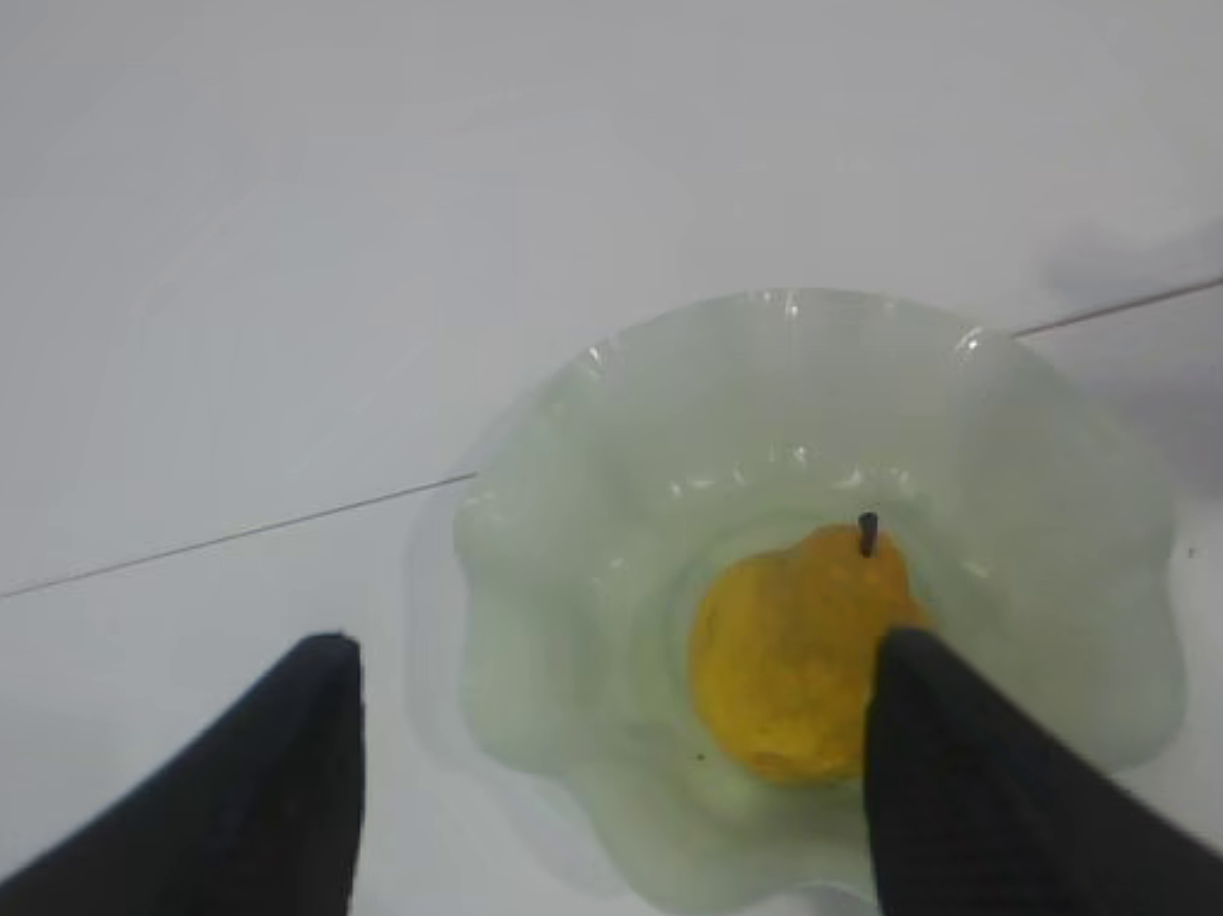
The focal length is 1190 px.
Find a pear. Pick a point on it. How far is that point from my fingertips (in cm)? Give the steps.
Where the fingertips would meet: at (613, 718), depth ~ 12.0 cm
Pear: at (786, 658), depth ~ 32.9 cm
Ahead = object depth - fingertip depth = 32.9 - 12.0 = 20.9 cm
Right of the fingertips ~ 5.2 cm
Down from the fingertips ~ 3.8 cm
Straight-line distance = sqrt(ahead**2 + right**2 + down**2) = sqrt(20.9**2 + 5.2**2 + 3.8**2) = 21.9 cm
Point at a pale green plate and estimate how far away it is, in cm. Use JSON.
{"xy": [542, 491], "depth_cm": 40.5}
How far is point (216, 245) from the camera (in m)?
0.573
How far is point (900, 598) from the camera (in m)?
0.321
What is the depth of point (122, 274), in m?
0.570
